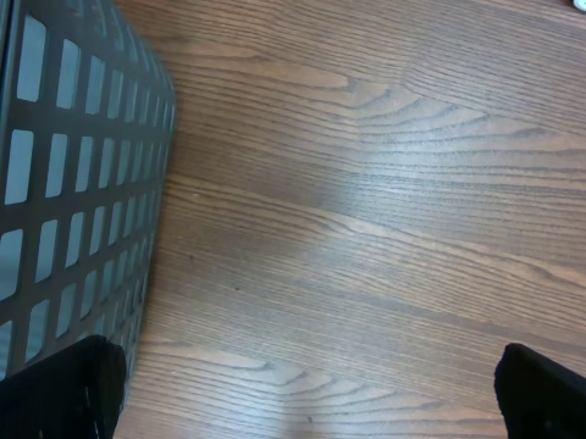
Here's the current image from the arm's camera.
left or right from the gripper to the grey lattice basket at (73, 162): left
the grey lattice basket approach-axis distance ahead of gripper: 9.4 cm
